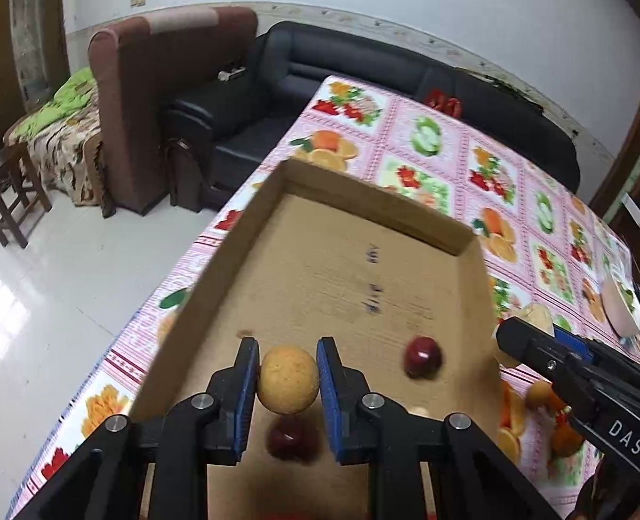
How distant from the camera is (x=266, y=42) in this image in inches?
45.72

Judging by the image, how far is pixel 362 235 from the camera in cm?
26.6

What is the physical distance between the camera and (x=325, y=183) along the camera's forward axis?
26.6 cm

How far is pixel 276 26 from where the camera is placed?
114.9 cm

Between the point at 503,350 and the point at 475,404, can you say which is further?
the point at 475,404

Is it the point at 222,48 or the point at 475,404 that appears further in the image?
the point at 222,48

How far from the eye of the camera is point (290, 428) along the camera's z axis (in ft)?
0.43

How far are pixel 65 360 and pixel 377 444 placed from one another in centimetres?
122.3

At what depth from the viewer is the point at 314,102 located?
0.38m

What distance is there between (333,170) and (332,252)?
7.8cm

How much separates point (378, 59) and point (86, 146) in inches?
55.74

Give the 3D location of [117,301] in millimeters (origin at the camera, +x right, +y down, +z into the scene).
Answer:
(-798, 162, 944)

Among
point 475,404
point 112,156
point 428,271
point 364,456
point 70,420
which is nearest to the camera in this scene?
point 364,456

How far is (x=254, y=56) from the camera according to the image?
1.22m

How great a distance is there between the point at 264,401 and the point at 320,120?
1.191 feet

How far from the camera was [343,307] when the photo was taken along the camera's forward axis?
0.697 ft

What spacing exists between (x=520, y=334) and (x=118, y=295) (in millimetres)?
1244

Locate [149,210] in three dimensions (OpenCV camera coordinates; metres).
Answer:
(-0.848, -0.261, 1.266)

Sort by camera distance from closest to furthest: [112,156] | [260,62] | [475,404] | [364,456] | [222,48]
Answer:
[364,456], [475,404], [112,156], [222,48], [260,62]

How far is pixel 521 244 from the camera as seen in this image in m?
0.34

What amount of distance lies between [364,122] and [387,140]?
41mm

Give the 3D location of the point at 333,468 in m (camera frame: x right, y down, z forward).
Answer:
(0.011, 0.121, 0.139)

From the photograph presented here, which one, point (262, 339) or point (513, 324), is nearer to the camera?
point (513, 324)
